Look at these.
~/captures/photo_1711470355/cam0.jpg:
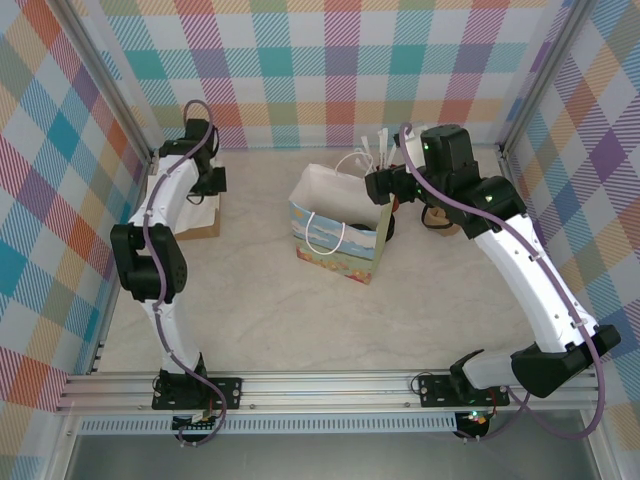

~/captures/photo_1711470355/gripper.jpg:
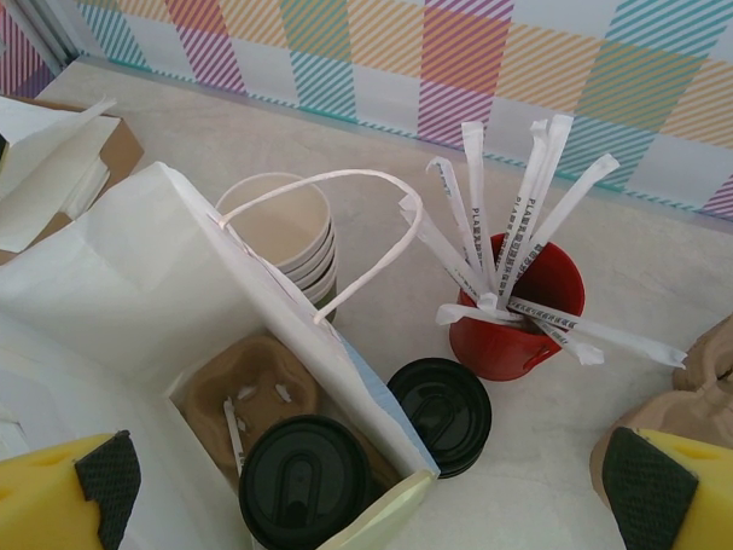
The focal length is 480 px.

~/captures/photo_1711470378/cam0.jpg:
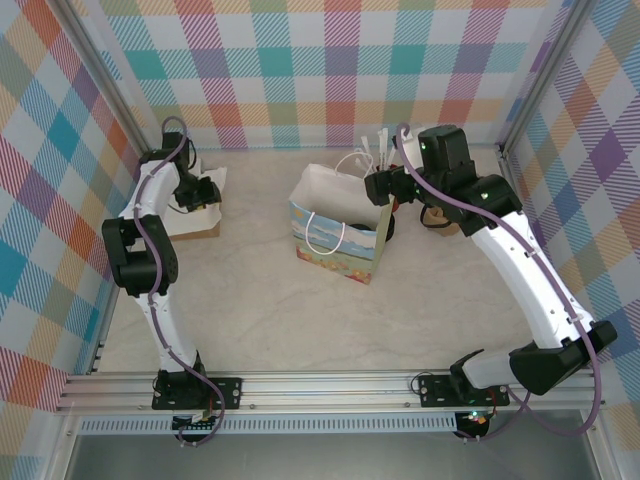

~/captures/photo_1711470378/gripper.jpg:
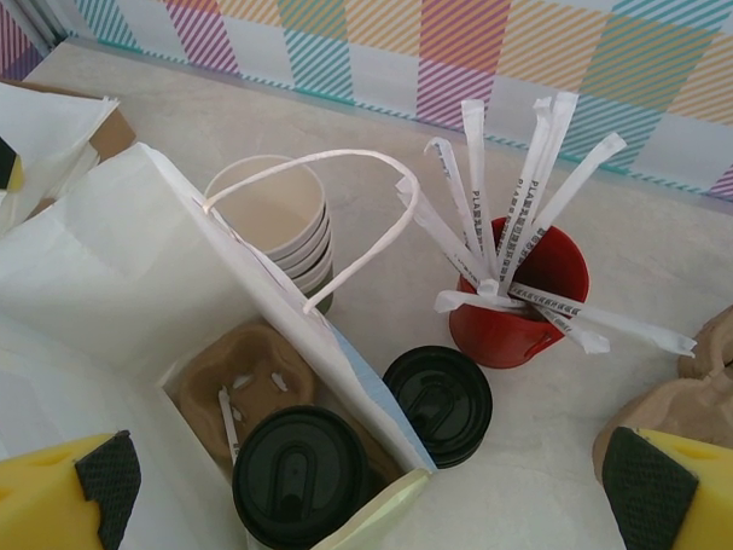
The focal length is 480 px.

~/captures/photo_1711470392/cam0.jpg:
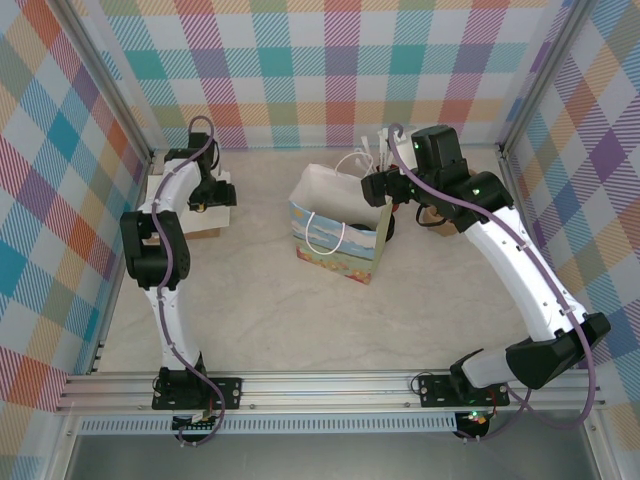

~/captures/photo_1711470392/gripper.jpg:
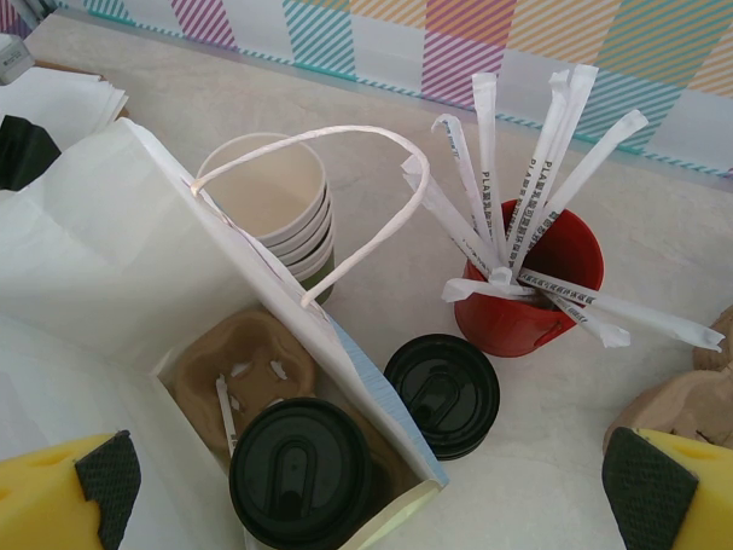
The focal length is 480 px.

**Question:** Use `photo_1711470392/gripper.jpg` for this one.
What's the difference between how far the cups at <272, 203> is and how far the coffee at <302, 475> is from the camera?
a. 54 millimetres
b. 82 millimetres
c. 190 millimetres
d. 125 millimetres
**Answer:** b

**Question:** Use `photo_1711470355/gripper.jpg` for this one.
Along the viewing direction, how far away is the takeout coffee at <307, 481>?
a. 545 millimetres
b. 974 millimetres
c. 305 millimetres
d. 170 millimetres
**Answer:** c

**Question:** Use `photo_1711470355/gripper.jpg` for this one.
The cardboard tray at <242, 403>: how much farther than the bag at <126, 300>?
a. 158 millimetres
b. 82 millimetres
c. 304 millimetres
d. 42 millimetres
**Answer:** a

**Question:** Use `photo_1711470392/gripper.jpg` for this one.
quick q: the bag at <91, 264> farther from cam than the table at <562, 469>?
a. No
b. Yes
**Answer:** a

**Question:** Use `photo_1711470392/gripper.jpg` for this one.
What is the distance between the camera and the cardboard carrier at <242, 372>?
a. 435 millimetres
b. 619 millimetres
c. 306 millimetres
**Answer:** a

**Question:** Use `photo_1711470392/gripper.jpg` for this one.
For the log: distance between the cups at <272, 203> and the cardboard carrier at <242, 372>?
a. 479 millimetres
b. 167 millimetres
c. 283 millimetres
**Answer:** b

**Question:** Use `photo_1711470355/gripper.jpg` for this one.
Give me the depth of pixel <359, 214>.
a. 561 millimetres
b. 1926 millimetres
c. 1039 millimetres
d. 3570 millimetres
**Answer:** a

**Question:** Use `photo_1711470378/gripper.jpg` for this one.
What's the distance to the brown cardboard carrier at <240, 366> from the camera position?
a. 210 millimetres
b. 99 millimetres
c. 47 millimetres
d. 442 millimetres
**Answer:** d

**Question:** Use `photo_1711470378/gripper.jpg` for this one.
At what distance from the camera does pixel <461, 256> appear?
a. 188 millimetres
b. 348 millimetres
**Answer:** b

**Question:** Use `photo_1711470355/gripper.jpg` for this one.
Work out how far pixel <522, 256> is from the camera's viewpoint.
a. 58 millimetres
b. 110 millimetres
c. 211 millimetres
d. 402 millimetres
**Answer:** d

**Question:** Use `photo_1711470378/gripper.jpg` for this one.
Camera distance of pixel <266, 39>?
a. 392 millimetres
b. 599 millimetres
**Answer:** b

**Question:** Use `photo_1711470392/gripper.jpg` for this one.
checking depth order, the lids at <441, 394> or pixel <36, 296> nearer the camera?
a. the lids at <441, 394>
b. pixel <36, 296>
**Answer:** b

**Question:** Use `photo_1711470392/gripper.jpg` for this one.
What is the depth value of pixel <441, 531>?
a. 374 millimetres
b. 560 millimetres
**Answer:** a

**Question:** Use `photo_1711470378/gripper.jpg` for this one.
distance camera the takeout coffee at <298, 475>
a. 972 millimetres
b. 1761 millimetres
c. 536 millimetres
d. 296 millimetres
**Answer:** d

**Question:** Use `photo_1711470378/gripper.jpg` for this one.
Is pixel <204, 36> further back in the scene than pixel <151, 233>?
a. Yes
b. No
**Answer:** a

